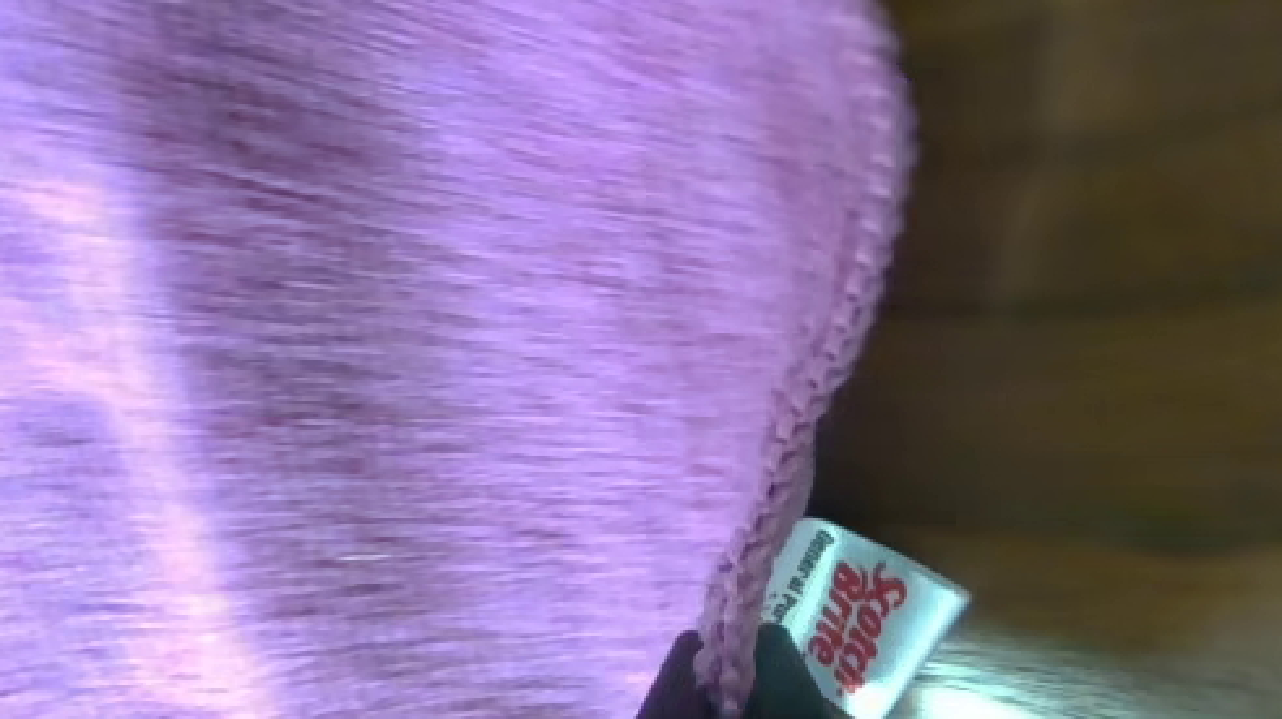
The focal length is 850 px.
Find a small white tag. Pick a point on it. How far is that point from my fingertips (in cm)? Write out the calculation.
Where the fingertips would meet: pixel (720, 692), depth ≈ 9.5 cm
Small white tag: pixel (866, 608), depth ≈ 10.3 cm
Forward = object depth - fingertip depth = 10.3 - 9.5 = 0.8 cm
Right of the fingertips ≈ 1.8 cm
Down from the fingertips ≈ -0.7 cm
Total distance = √(forward² + right² + down²) = √(0.8² + 1.8² + (-0.7)²) = 2.1 cm
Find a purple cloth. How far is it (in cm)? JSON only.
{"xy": [397, 201], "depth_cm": 11.8}
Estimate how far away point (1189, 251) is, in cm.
8.2
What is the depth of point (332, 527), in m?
0.128
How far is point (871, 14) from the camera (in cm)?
9.1
